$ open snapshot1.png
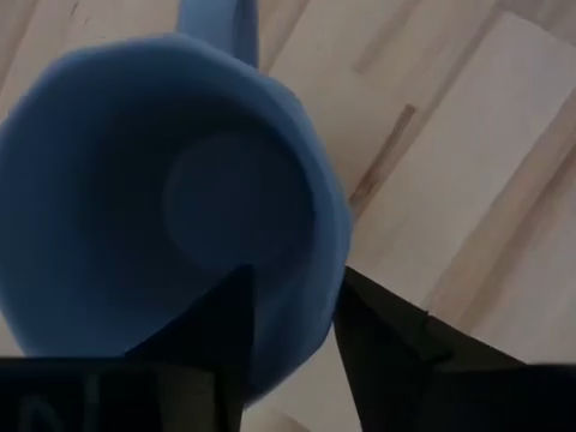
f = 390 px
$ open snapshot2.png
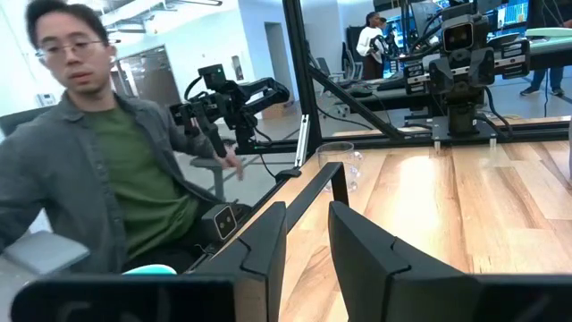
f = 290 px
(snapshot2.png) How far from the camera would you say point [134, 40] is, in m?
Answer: 4.385
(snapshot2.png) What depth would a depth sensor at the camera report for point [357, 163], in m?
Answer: 0.681
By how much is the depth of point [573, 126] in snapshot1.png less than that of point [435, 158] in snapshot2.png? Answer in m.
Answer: 0.461
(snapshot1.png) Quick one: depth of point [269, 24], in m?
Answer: 0.168
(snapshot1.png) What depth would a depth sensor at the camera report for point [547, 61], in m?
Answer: 0.163
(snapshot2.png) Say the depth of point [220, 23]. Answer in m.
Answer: 4.582
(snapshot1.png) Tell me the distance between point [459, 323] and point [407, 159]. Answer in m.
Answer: 0.077
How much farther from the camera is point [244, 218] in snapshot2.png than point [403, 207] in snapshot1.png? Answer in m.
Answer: 0.361
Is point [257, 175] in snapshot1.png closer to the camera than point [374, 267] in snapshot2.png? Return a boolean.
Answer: False
